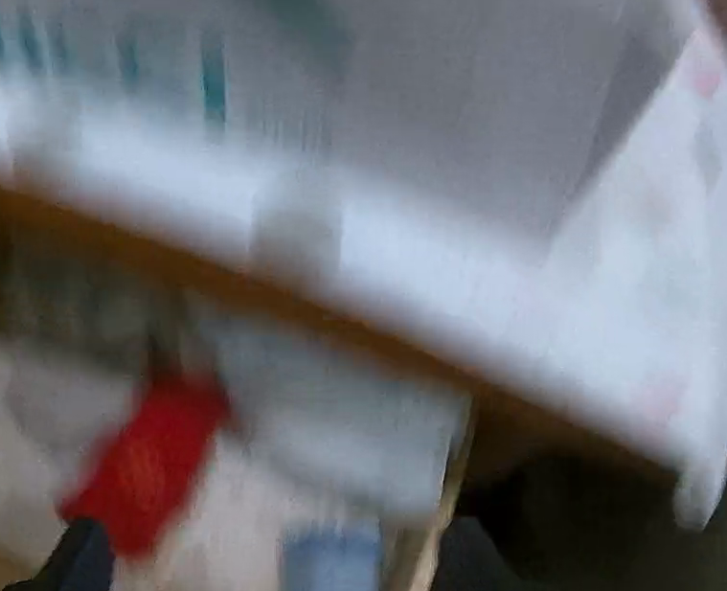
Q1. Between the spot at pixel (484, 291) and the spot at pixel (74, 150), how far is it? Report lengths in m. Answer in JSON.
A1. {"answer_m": 0.166}

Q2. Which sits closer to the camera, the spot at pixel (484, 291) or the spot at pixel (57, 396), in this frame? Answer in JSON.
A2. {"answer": "spot at pixel (484, 291)"}

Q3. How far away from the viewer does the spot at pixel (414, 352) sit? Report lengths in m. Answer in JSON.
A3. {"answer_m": 0.208}

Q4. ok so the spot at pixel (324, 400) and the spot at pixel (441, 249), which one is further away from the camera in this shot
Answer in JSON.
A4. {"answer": "spot at pixel (324, 400)"}

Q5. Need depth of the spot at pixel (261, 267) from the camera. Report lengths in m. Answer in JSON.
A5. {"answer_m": 0.199}

